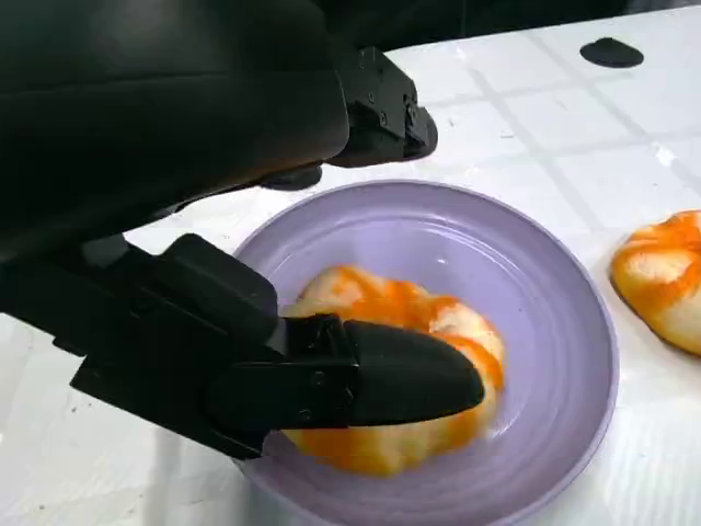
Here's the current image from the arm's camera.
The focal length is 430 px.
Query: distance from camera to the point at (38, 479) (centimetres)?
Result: ~19.5 cm.
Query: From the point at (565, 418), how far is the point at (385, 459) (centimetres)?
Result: ~8.1 cm.
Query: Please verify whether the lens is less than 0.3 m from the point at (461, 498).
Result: Yes.
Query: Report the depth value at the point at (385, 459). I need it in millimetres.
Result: ~170 mm.
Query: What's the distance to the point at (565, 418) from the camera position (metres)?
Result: ~0.184 m.
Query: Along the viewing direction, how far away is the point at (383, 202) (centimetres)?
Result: ~27.1 cm.
